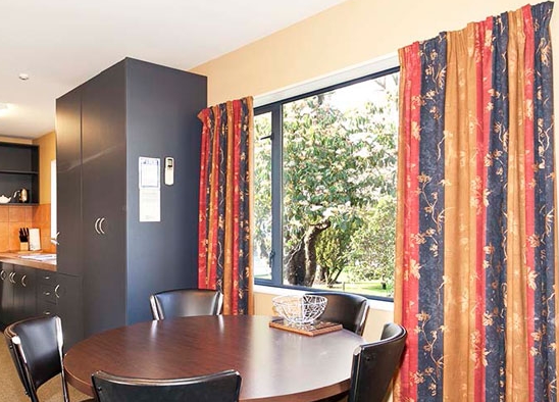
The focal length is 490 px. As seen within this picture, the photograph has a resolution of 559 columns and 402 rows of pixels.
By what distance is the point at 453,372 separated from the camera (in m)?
2.18

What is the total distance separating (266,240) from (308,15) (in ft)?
4.90

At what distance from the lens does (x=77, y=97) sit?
13.5ft

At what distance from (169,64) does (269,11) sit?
46.6 inches

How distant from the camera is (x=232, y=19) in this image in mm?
3136

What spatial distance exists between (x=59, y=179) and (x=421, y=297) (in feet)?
11.1

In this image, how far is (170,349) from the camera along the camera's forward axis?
1950 millimetres

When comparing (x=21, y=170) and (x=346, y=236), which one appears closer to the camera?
(x=346, y=236)

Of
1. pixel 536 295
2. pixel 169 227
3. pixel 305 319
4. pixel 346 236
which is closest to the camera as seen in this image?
pixel 536 295

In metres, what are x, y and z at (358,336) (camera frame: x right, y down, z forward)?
(0.36, 0.63, 2.24)

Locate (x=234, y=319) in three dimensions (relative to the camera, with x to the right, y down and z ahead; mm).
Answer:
(-243, 637, 2571)

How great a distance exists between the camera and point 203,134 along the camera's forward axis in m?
3.76

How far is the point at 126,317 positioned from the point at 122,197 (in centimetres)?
85

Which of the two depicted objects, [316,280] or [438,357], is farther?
[316,280]

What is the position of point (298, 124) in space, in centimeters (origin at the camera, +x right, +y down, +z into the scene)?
(12, -51, 341)

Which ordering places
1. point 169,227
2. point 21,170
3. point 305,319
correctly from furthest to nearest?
1. point 21,170
2. point 169,227
3. point 305,319

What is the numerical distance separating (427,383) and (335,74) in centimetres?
177

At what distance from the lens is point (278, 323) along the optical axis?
2372mm

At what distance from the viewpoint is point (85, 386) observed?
1519 millimetres

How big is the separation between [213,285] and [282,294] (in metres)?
0.60

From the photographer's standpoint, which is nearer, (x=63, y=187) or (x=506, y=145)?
(x=506, y=145)

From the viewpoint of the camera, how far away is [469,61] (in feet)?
7.38

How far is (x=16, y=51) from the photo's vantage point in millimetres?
3553
